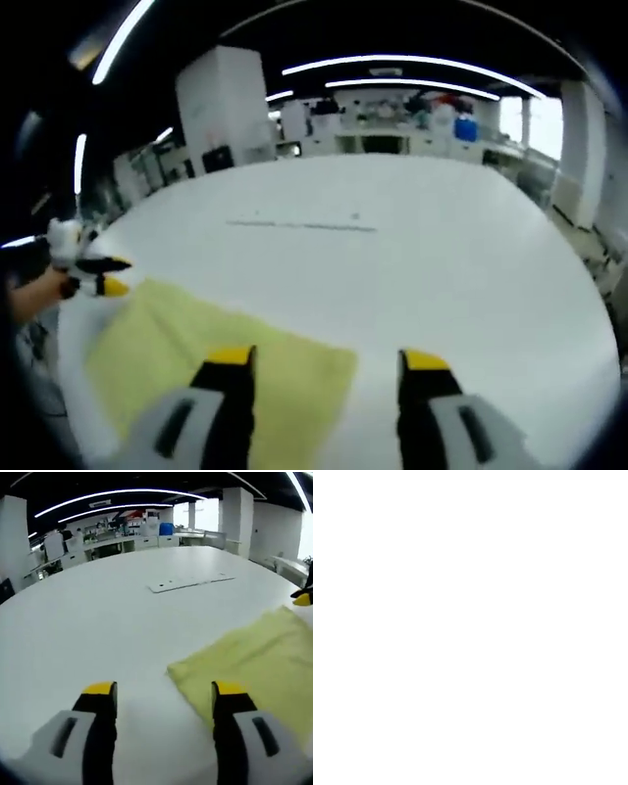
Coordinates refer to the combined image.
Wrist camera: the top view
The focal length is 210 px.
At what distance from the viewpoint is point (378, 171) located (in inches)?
21.95

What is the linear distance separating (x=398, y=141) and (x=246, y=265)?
312.0 centimetres

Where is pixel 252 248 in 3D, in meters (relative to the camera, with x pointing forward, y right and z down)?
(0.307, -0.109, -0.008)

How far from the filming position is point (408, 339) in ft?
0.51

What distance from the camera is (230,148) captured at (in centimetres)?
222.1

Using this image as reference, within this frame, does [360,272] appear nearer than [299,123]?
Yes

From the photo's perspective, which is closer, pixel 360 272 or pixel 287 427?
pixel 287 427

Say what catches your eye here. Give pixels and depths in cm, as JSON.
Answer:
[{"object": "strip", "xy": [299, 225], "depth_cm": 34.3}]

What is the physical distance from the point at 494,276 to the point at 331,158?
2.565 ft

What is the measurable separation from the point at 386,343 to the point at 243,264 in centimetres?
21.4

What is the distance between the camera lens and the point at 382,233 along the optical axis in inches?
11.46

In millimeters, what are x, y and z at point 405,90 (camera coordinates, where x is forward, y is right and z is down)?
(4272, 2436, -4806)

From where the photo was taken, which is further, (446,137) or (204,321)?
(446,137)

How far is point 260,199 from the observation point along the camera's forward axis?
1.600ft

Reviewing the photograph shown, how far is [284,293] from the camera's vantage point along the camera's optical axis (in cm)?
22.2

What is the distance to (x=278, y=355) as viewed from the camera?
157 millimetres

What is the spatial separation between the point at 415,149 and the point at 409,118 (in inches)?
153.25

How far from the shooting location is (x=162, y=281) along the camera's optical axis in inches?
10.48
